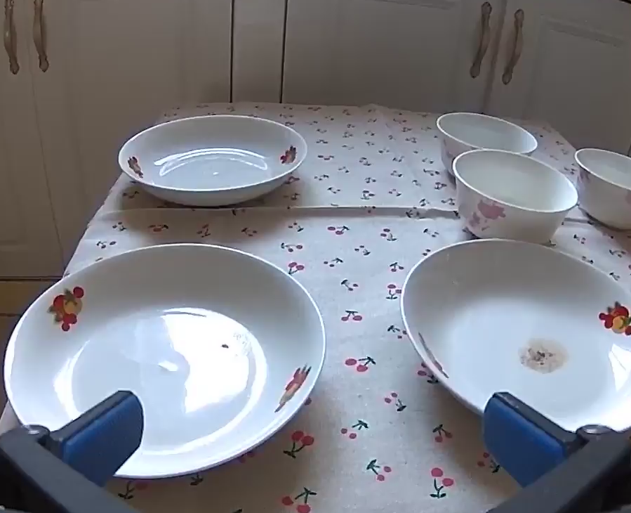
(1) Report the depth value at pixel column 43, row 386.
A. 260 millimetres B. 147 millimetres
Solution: A
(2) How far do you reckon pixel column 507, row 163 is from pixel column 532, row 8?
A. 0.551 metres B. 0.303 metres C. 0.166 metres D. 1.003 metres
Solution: A
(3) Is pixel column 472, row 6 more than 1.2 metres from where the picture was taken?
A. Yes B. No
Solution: B
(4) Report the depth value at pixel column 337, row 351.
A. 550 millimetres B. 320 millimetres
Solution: B
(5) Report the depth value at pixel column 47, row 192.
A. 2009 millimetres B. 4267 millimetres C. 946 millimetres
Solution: C
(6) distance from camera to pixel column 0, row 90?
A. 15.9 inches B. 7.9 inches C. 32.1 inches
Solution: C
